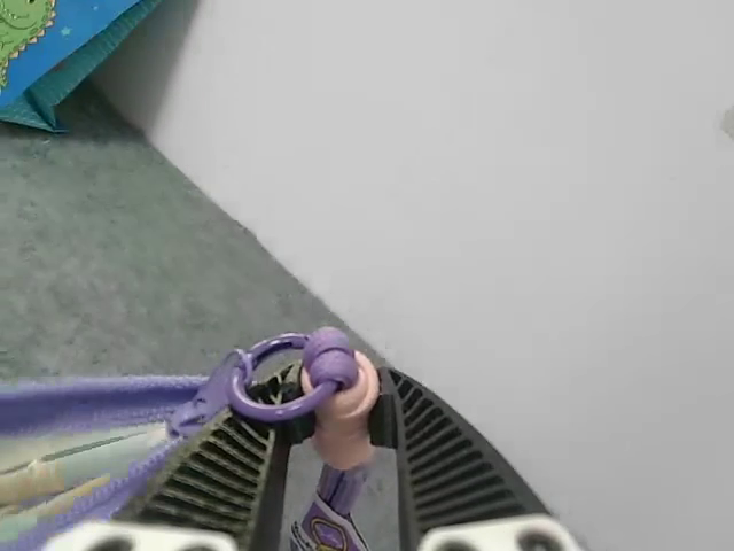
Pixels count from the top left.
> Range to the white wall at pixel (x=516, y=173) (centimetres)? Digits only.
42.1
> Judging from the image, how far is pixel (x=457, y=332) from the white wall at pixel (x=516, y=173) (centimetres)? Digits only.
15.3
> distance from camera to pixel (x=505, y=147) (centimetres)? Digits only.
42.0
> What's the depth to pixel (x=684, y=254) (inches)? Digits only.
15.1
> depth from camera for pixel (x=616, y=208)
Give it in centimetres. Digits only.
39.4
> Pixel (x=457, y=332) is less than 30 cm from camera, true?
nope
